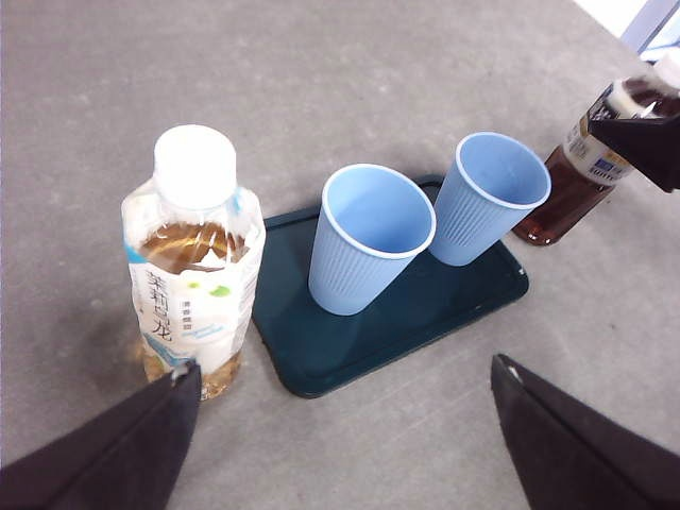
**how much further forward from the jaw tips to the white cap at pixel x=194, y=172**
83 mm.

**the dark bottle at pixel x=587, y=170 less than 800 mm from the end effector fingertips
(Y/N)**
Y.

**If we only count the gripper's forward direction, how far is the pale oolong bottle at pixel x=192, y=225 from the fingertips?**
90 mm.

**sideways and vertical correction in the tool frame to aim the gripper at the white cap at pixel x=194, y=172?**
61 mm to the left and 35 mm up.

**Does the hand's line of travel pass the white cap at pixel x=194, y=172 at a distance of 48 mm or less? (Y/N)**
N.

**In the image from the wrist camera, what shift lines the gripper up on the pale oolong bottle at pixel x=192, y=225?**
66 mm to the left and 12 mm up.

